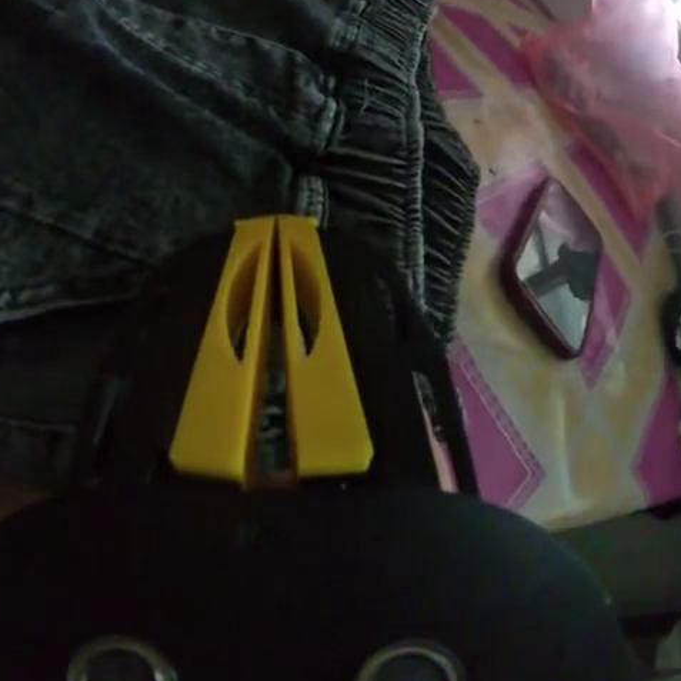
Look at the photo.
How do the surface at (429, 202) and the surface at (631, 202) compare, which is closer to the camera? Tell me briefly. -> The surface at (429, 202) is nearer the lens.
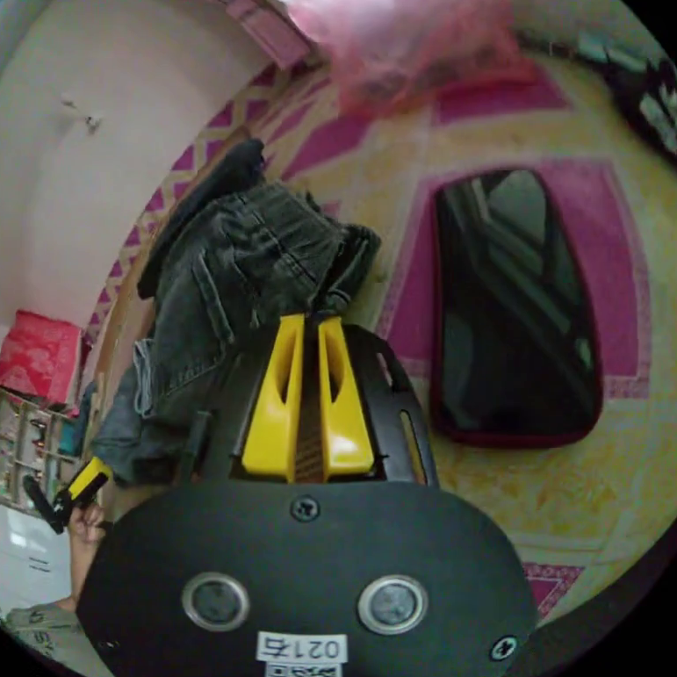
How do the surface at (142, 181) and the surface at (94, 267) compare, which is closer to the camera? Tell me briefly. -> The surface at (142, 181) is nearer the lens.
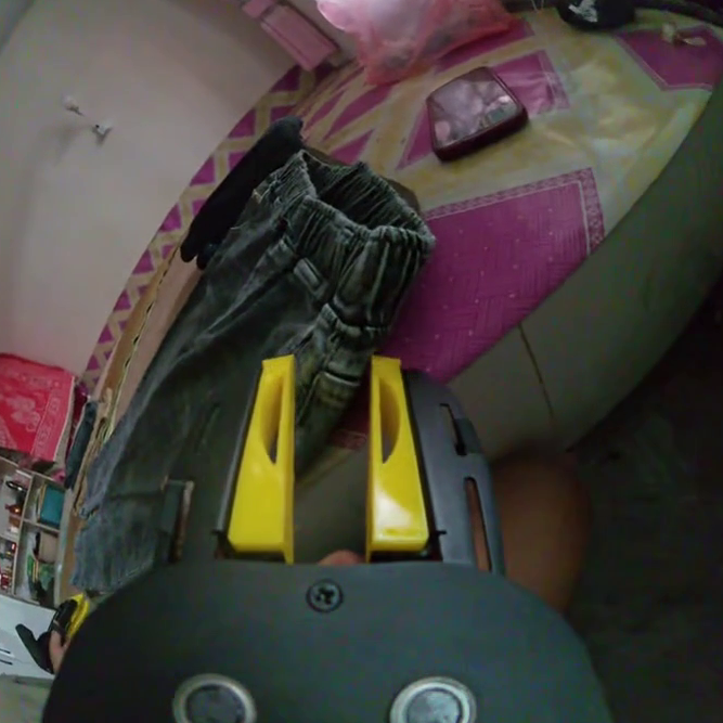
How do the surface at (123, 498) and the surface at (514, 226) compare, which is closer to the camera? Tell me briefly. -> The surface at (514, 226) is nearer the lens.
